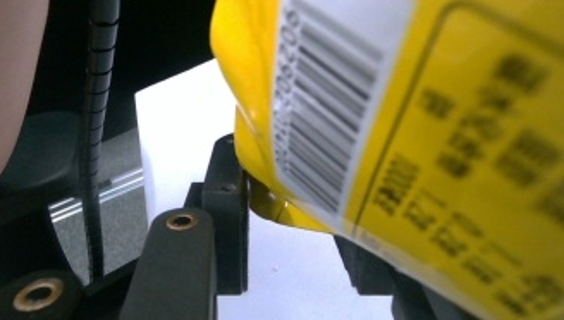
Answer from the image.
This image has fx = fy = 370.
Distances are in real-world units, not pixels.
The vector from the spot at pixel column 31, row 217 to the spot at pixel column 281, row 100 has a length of 290mm.
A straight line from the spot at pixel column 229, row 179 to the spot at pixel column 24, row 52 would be 139mm long.
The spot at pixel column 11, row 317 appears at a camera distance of 53mm.
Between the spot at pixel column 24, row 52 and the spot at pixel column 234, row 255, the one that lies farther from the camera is the spot at pixel column 24, row 52.
